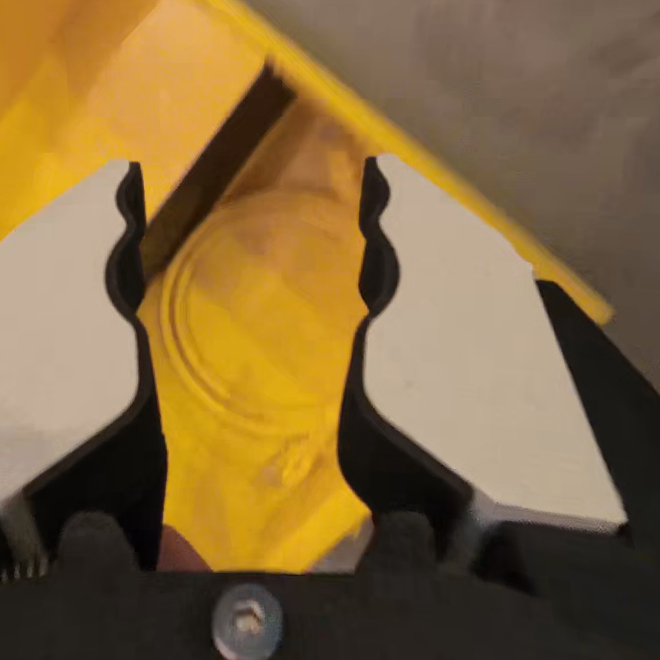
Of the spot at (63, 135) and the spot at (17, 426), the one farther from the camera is the spot at (63, 135).
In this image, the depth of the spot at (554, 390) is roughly 8.1 centimetres.
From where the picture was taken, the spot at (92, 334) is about 7.9 centimetres away.
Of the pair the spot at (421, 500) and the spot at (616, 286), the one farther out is the spot at (616, 286).
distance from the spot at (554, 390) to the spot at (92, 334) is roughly 6.0 centimetres
